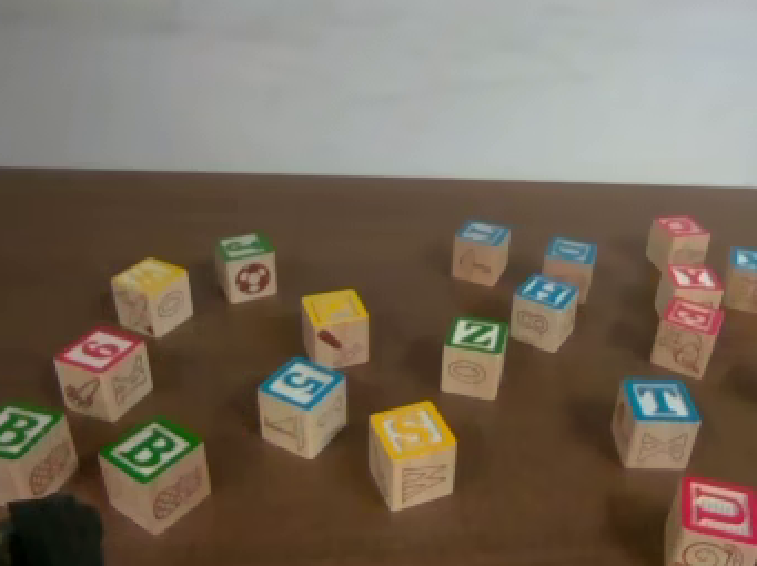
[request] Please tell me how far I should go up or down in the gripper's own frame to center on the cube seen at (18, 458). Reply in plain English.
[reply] Go 11.7cm down.
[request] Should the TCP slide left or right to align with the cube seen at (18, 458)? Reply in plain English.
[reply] From what I can see, left.
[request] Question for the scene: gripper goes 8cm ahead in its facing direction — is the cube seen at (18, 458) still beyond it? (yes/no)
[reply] Yes
